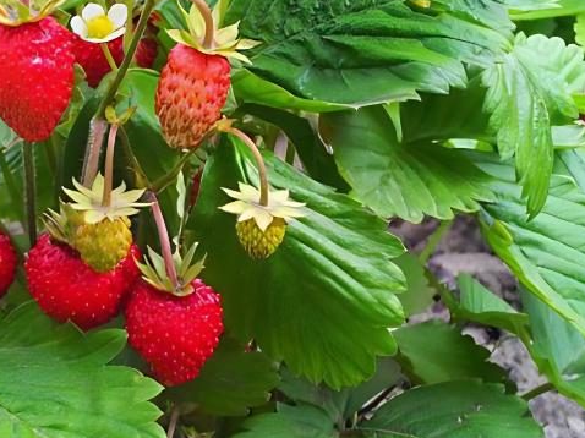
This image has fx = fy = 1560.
The real width of the strawberry leaf near <305, 275> is roughly 31 millimeters.
The scene depth at the strawberry stem near <164, 242> is 239 millimeters.
As the crow flies, the strawberry leaf near <305, 275> to the hairy stem near <29, 191> is 49 millimeters.
